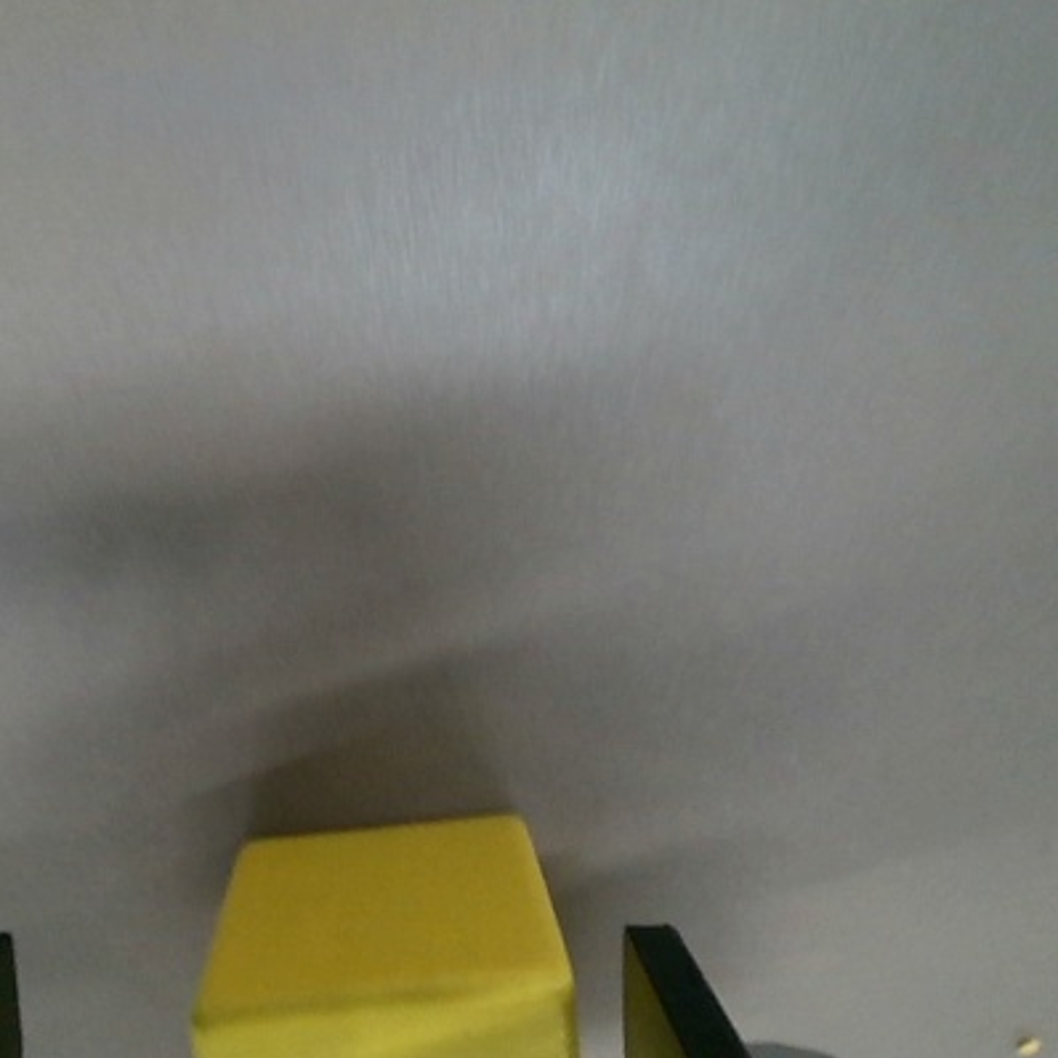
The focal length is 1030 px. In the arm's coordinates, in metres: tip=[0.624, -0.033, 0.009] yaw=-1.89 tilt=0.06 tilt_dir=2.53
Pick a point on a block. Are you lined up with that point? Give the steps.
Block: at (386, 1022)
Where the gripper would land: (321, 947)
Offset right in the picture ≈ 0.010 m
Offset up in the picture ≈ 0.010 m (measured in the arm's xy plane; from this camera angle, the point appears below the landing spot)
Picture right, in the arm's axes = (cos(yaw), sin(yaw)) = (cos(-1.89), sin(-1.89)) = (-0.314, -0.949)
Picture up, in the arm's axes = (-sin(yaw), cos(yaw)) = (0.949, -0.314)
Move = offset right · picture right + offset up · picture up = 0.010 · (-0.314, -0.949) + 0.010 · (0.949, -0.314) = (0.006, -0.013) m
New position = tip + move = (0.624, -0.033) + (0.006, -0.013) = (0.630, -0.046) m
Distance to move = √(0.006² + (-0.013)²) = 0.014 m
Lined up (within 0.02 m)? 0.014 < 0.02, so yes
